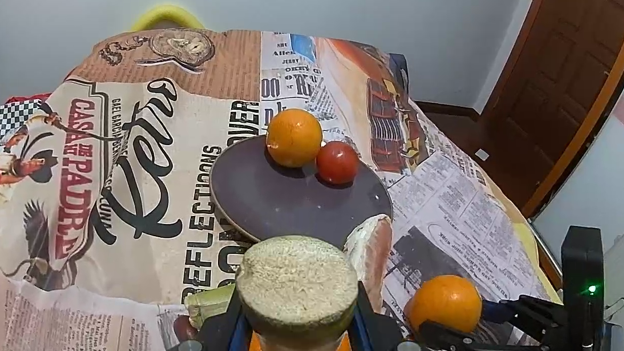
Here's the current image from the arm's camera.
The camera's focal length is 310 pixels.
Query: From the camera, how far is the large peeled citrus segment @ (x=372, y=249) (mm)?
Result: ~250 millimetres
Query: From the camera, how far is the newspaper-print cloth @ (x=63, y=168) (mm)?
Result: ~260 millimetres
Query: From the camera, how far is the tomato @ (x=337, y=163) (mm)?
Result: ~339 millimetres
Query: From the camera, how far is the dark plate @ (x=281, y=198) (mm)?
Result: ~325 millimetres
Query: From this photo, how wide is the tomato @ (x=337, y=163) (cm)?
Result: ~4.9 centimetres
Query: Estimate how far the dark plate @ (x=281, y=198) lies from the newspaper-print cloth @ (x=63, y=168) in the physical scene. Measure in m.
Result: ~0.245 metres
